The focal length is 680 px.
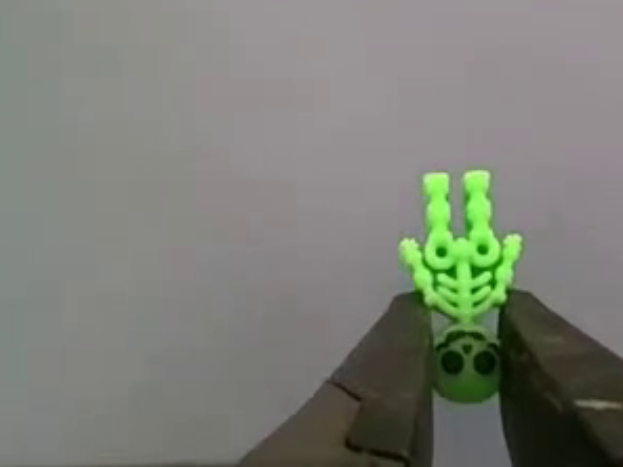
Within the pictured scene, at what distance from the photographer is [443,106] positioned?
5.44 inches

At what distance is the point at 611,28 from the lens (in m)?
0.137

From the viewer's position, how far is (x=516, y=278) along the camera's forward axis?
0.129m

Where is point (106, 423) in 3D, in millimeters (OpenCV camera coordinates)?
(-38, 35, 133)

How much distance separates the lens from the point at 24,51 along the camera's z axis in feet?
0.496

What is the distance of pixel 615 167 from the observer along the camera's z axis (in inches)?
5.17

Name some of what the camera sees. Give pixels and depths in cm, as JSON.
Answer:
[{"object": "green skeleton", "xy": [459, 272], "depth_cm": 10.1}]

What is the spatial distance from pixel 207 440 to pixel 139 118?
0.066 metres

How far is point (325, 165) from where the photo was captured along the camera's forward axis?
13.9 centimetres

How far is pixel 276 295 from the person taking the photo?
0.440 feet

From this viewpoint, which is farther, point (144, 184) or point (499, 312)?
point (144, 184)

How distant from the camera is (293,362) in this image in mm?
131

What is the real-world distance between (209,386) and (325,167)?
1.88 inches

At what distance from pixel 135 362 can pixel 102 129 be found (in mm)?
48

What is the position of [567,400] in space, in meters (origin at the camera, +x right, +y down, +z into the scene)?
(0.026, 0.017, 0.068)

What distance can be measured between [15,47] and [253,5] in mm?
51

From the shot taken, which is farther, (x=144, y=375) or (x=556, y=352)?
(x=144, y=375)
